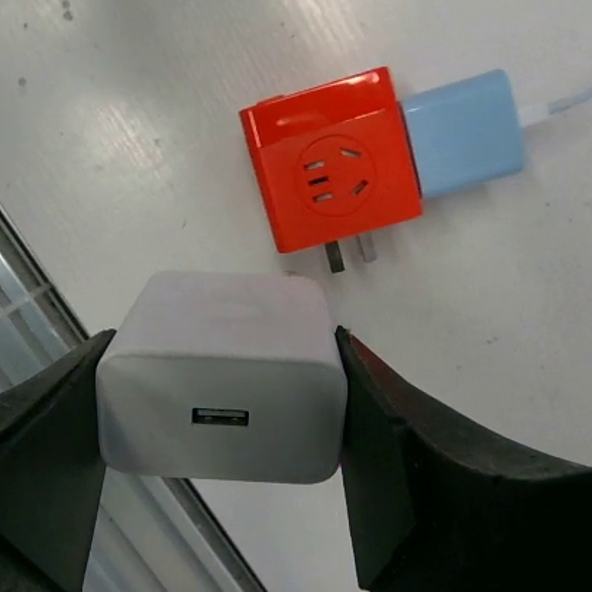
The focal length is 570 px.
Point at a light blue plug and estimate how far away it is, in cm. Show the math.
Position in the image: (462, 123)
Edge pixels: (411, 148), (517, 118)
Size in pixels = √((517 − 411)² + (148 − 118)²) = 110 px
Actual size ≈ 4.2 cm
Distance from the camera = focal length × actual size / size in pixels = 570 × 4.2 / 110 = 21.8 cm
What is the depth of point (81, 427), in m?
0.11
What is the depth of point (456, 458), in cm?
6.8
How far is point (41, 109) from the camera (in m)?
0.28
